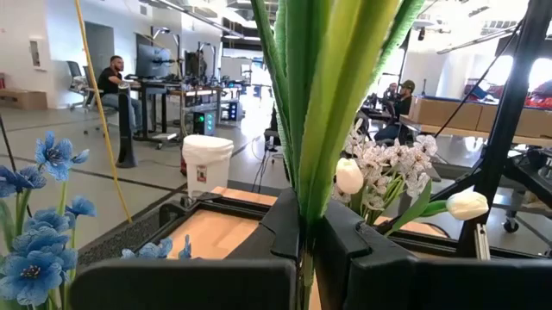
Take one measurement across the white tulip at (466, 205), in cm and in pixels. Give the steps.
Physical size ≈ 3.3 cm
Edge pixels: (463, 191), (470, 218)
Apparent size = √((470 − 463)² + (218 − 191)²) = 28 px
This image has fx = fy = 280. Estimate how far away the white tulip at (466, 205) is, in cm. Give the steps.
Depth = focal length × physical size / apparent size = 280 × 3.3 / 28 = 33.0 cm
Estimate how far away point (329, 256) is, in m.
0.076
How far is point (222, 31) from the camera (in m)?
5.188
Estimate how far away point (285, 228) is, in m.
0.073
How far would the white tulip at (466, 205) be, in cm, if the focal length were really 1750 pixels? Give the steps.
Depth = focal length × physical size / apparent size = 1750 × 3.3 / 28 = 206.2 cm
